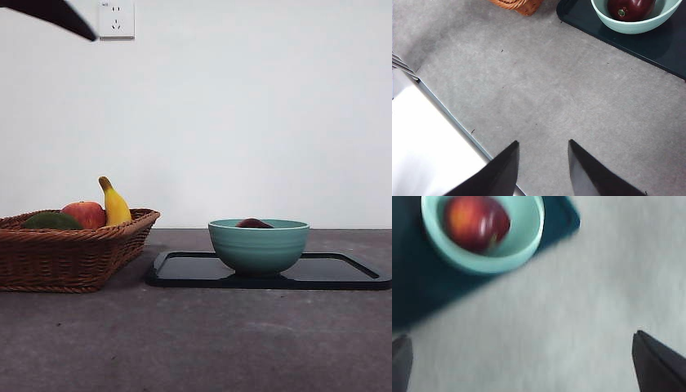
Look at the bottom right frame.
1. Give me the range from the camera to the plum at pixel (475, 221).
A: 15 inches
B: 7 inches
A
2. Is the plum at pixel (475, 221) on the left or right of the gripper as seen in the photo?
A: right
B: left
B
